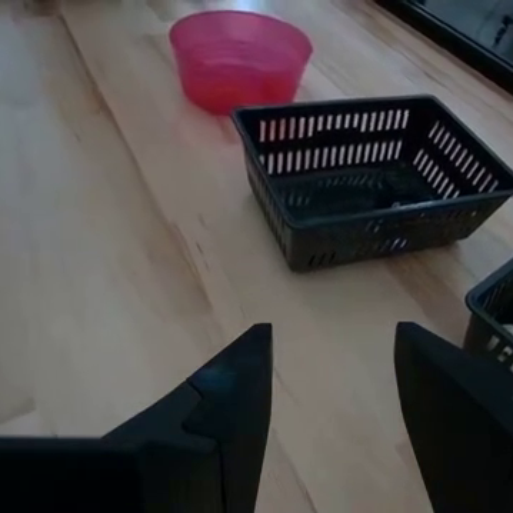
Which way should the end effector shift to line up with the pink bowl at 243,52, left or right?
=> Left.
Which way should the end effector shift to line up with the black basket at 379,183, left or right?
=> Right.
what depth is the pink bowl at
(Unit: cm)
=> Approximately 43.1 centimeters.
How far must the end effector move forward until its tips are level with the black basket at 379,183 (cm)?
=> Approximately 24.4 centimeters.
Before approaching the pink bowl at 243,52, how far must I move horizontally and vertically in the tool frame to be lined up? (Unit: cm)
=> Left by 5.3 centimeters, then up by 8.4 centimeters.
